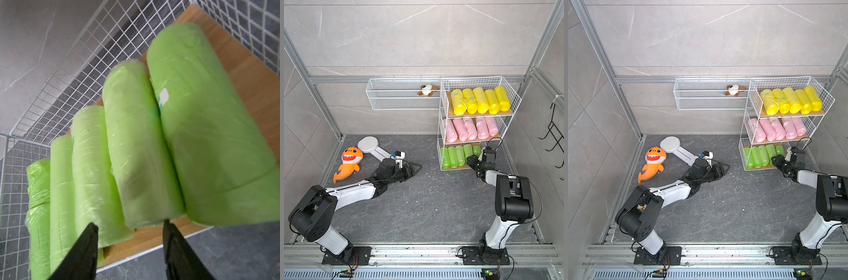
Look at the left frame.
<question>I want to know the distance between the gripper fingertips and the green roll located at (140, 145). In meters, please.</question>
<answer>0.050 meters.</answer>
